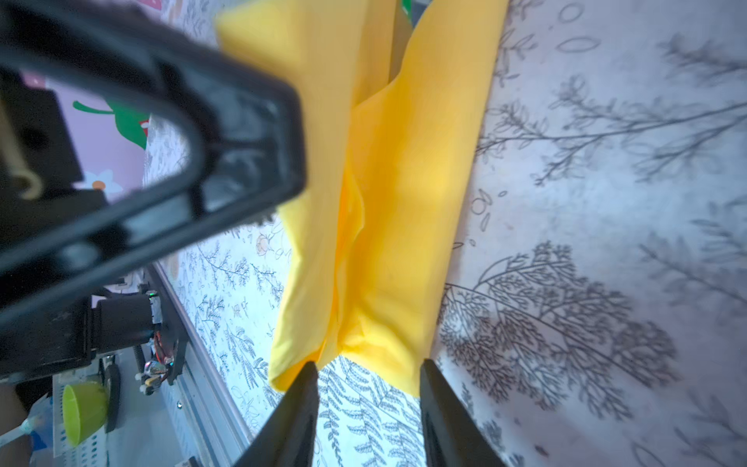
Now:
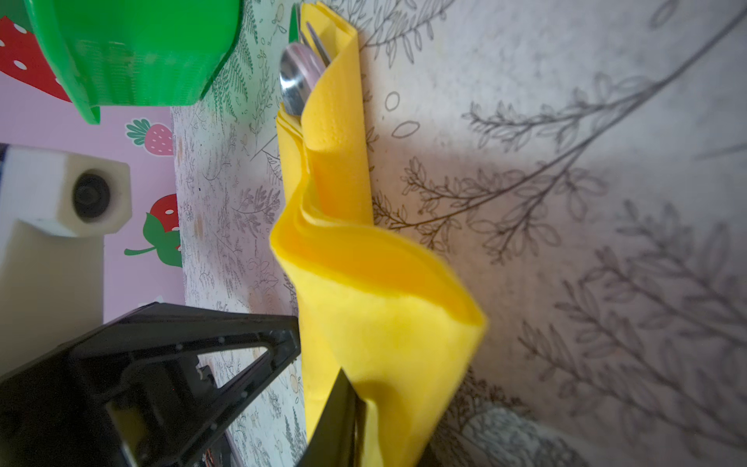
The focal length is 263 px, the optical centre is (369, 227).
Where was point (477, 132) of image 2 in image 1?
[672, 63]
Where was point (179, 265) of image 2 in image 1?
[139, 144]
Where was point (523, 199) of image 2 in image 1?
[699, 131]
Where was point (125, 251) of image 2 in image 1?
[75, 104]
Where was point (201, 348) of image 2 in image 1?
moved
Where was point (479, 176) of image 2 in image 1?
[656, 104]
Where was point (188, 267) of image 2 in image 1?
[158, 148]
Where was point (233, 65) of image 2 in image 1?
out of view
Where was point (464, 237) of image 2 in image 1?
[614, 156]
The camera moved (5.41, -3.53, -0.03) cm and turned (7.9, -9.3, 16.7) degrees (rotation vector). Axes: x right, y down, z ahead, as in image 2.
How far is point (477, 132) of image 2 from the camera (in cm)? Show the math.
Same point in image 1: (672, 63)
Lens distortion: small, but non-square pixels can throw off triangulation
Estimated depth: about 6.7 cm
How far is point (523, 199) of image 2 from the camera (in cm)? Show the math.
Same point in image 1: (699, 131)
Lens distortion: small
With the camera's turn undone = (699, 131) rotated by (-7.9, 9.3, -16.7) degrees = (755, 42)
Parallax in x = 755 - 523 = 232 px
Pixels from centre = 755 - 369 = 386 px
Depth = (focal length * move right - pixels from centre * move ahead) / parallax = (263 * 5.41 - 386 * (-0.03)) / 232 = (1422.83 - (-11.58)) / 232 = 1434.41 / 232 = 6.2 cm
